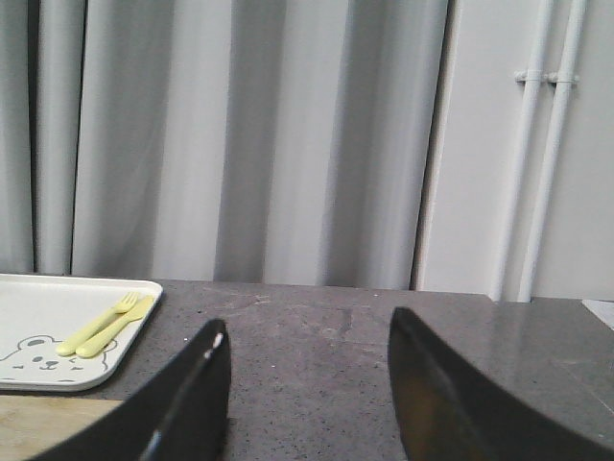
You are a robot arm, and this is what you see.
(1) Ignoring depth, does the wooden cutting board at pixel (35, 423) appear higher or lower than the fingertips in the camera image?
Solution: lower
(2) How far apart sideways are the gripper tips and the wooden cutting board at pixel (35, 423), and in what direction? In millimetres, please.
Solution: left 221 mm
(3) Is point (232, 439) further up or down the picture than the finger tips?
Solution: down
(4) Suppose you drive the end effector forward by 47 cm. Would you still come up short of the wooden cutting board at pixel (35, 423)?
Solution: no
